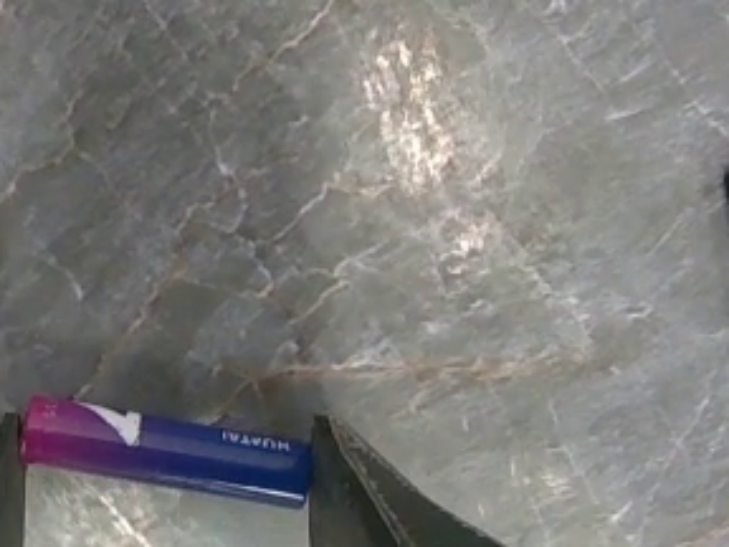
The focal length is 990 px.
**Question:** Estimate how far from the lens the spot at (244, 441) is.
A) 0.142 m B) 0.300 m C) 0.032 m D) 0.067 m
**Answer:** A) 0.142 m

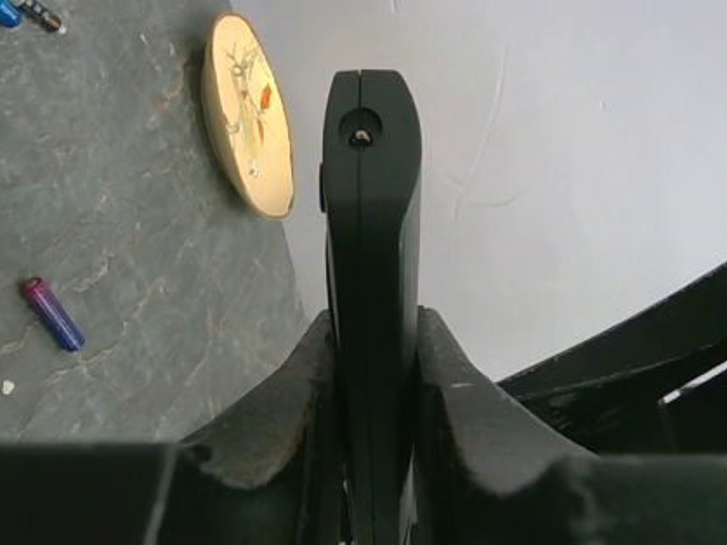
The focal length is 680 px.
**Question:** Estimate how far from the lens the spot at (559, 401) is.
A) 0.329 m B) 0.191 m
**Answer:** B) 0.191 m

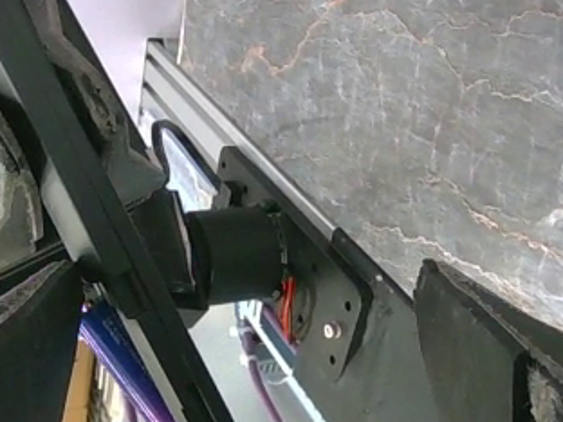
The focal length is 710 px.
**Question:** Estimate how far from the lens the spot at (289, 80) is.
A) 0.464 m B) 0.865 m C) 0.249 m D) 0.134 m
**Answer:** A) 0.464 m

